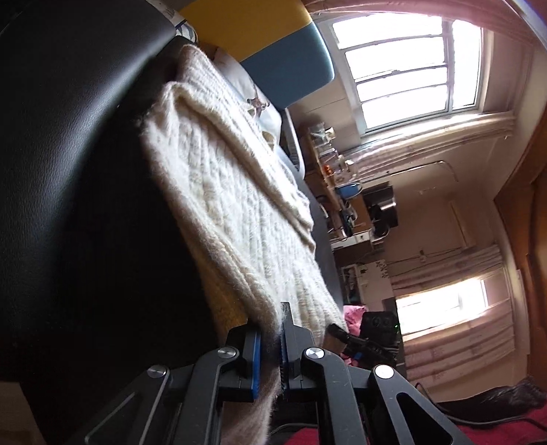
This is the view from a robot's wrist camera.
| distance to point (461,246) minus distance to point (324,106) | 0.90 m. |
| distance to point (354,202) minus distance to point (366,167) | 0.63 m. |
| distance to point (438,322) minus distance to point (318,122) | 0.65 m. |
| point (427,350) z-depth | 2.14 m. |
